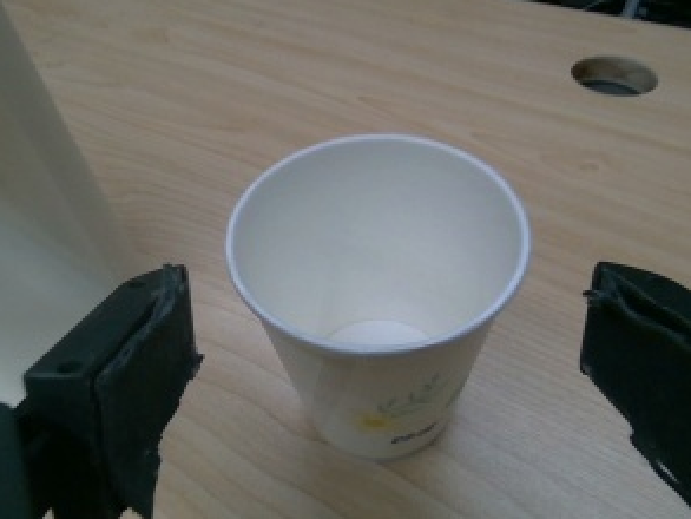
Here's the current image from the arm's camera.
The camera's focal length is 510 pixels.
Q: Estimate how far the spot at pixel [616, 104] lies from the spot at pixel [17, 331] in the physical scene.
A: 319 mm
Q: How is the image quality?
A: Slightly soft and grainy, with dim, even lighting.
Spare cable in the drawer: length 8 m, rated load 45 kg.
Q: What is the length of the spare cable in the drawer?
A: 8 m
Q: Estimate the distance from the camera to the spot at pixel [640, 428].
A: 81 mm
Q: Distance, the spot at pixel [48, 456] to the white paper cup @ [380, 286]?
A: 125 mm
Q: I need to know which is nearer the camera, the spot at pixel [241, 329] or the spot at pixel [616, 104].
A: the spot at pixel [241, 329]
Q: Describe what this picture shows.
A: An empty white paper cup with a small floral print stands on a light wood-grain surface between two dark gripper fingers, with a round hole in the surface behind it and a pale object at the left edge.
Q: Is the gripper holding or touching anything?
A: No, its fingers are open and empty.
